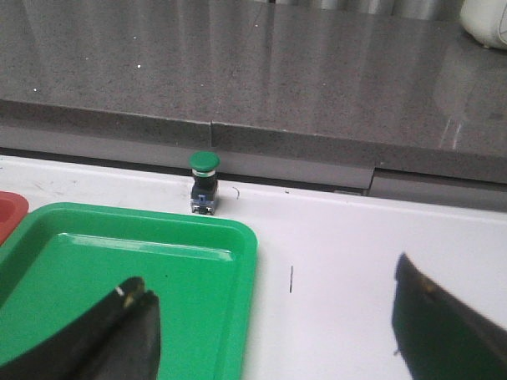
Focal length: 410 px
Tell me how far the end effector's fingertips are from the green button @ (204, 179). Tell me briefly. Answer: The separation between the fingertips and the green button @ (204, 179) measures 399 mm.
